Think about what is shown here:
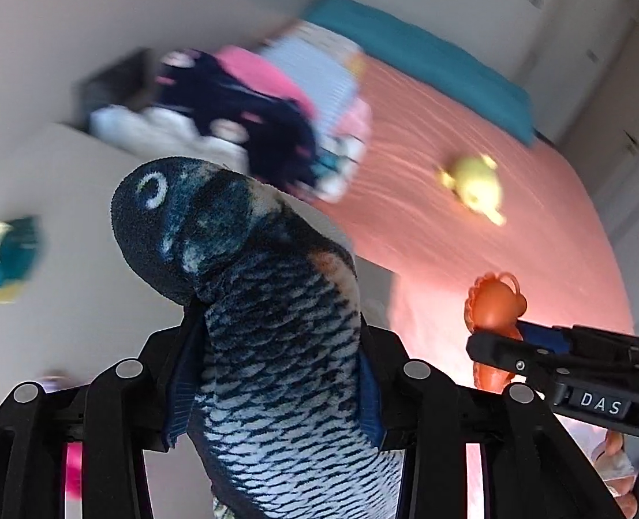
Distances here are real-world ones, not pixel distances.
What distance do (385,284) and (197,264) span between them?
340mm

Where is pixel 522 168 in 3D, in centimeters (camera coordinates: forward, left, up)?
(151.7, -101.6, 41.4)

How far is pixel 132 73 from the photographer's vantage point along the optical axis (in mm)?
479

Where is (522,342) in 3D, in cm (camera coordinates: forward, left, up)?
(17.1, -11.3, -4.8)

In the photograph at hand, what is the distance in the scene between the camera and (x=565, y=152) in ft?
9.289

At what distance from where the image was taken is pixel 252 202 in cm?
9.7

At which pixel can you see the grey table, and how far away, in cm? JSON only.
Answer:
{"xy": [89, 292], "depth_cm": 27.8}

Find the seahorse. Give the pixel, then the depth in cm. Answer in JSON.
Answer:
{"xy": [493, 305], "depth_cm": 19.3}

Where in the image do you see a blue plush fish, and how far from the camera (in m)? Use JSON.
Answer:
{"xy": [267, 346], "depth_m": 0.088}

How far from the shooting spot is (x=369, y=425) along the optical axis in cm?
7.8

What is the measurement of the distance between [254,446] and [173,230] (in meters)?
0.064

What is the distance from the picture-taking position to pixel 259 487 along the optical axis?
8.9 cm

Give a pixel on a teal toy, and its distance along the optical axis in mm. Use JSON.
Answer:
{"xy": [3, 252], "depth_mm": 229}

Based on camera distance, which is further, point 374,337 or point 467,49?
point 467,49

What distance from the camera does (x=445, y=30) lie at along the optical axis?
2.268 m

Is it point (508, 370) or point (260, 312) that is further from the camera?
point (508, 370)

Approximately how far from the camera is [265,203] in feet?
0.324

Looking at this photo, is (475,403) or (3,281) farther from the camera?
(3,281)

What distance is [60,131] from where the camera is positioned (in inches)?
14.20

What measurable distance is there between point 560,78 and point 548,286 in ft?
10.130

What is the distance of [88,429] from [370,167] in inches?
40.45
